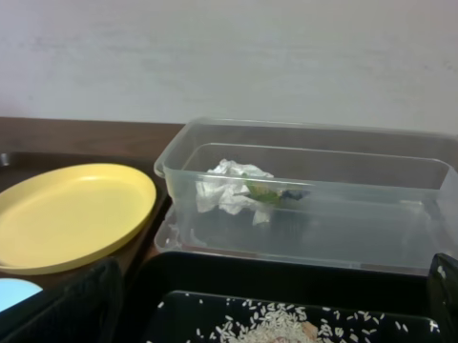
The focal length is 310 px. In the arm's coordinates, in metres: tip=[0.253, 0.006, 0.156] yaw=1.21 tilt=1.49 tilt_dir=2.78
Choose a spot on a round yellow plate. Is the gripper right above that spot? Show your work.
Round yellow plate: pixel (69, 214)
Going straight down, the gripper lands: below the picture
Error right in the picture ≈ -0.235 m
Error up in the picture ≈ 0.222 m
Picture right, in the arm's axes = (cos(yaw), sin(yaw)) = (cos(1.21), sin(1.21)) = (0.353, 0.936)
Picture up, in the arm's axes = (-sin(yaw), cos(yaw)) = (-0.936, 0.353)
Move = error right × picture right + error up × picture up = -0.235 × (0.353, 0.936) + 0.222 × (-0.936, 0.353) = (-0.291, -0.142) m
Target = tip + move = (0.253, 0.006) + (-0.291, -0.142) = (-0.038, -0.136) m
Length of the move = √((-0.291)² + (-0.142)²) = 0.324 m
Lined up (within 0.02 m)? 0.324 ≥ 0.02, so no
